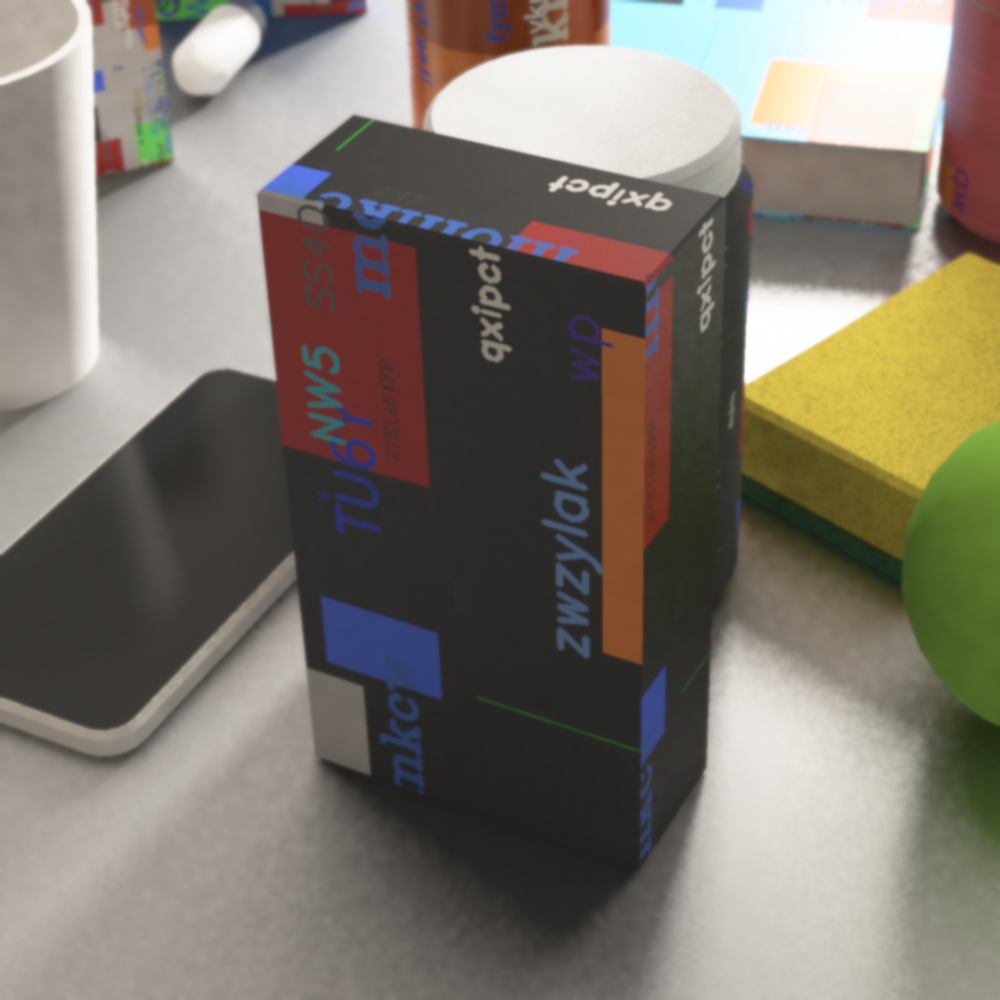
### Depth of the spot at pixel (x=389, y=108) from the viewer? [centimetres] Digits only.
83.4

### What's the distance to the plug at (x=218, y=47) from the camera position? [centimetres] Digits only.
83.5

### Estimate how far from the lens the sponge at (x=876, y=411) is. [centimetres] Digits only.
61.2

### What is the depth value of the phone at (x=147, y=569)? [centimetres] Digits only.
60.3

### Say whether the box at (x=501, y=473) is located less than 90 cm from the camera that shot this.
yep

### How much farther from the camera is the spot at pixel (x=924, y=185) than the spot at pixel (x=924, y=949)? [centimetres] Digits only.
27.4

### Estimate how far from the lens the spot at pixel (x=794, y=34) is. [centimetres] Digits only.
80.6

